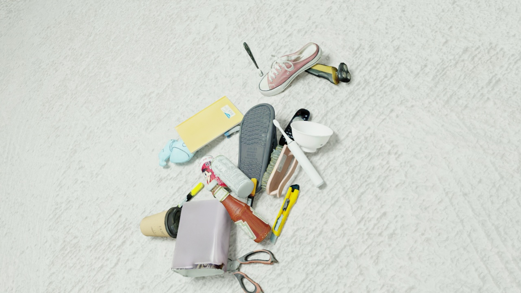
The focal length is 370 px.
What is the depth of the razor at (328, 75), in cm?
113.4
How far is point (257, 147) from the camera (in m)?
1.063
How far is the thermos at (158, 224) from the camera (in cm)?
112.3
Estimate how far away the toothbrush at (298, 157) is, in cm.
101.9
